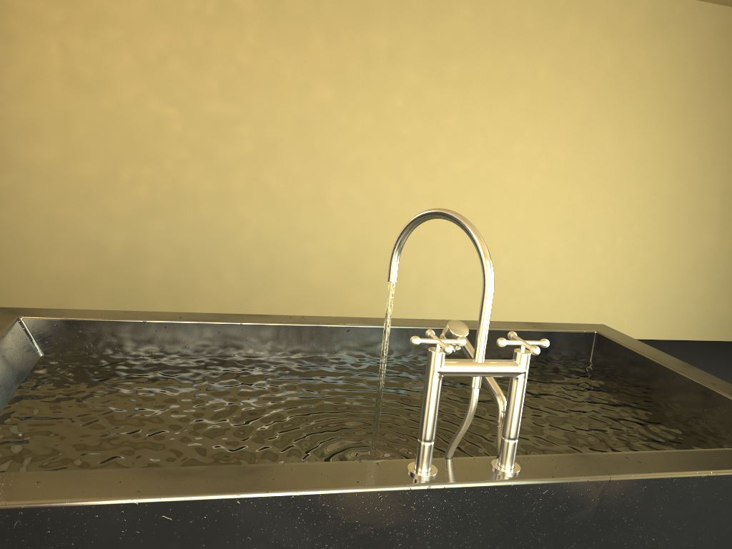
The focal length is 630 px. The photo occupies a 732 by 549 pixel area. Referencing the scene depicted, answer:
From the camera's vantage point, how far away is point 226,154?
4.14 meters

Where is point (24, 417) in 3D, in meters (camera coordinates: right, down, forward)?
(-0.77, 0.34, 1.43)

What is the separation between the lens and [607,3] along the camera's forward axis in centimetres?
460

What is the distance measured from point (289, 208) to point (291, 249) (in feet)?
0.92

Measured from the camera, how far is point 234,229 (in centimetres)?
424

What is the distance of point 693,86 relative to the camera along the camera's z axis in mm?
4908

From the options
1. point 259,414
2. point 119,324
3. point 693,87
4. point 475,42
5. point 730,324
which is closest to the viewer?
point 259,414

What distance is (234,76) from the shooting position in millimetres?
4054

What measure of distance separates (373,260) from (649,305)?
7.86 ft

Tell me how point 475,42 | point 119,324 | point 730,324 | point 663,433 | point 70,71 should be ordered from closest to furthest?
point 663,433
point 119,324
point 70,71
point 475,42
point 730,324

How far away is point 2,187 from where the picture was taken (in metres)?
3.85

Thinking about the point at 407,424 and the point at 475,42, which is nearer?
the point at 407,424

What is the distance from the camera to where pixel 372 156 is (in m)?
4.38

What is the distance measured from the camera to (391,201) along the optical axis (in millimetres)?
4478

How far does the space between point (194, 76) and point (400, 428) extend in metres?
3.14

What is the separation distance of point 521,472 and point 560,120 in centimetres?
398

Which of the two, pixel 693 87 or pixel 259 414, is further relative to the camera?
pixel 693 87

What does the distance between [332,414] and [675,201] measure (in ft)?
14.4

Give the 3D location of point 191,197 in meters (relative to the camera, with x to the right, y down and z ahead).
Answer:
(-1.14, -0.44, 4.13)

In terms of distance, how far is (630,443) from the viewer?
5.29ft

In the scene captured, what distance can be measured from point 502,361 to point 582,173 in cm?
405

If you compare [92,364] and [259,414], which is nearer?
[259,414]

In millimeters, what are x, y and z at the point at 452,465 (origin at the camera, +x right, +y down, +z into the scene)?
(157, 367, 1158)
